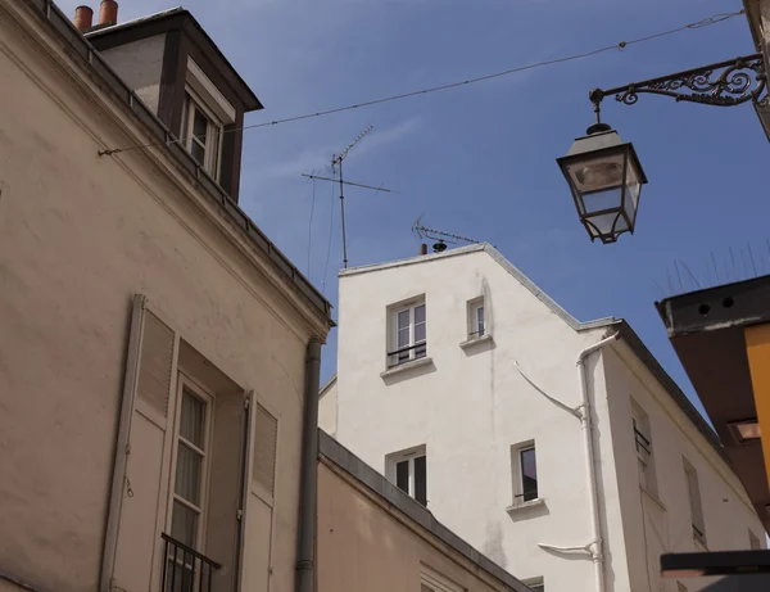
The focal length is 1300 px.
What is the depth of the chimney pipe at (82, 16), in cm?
1239.8
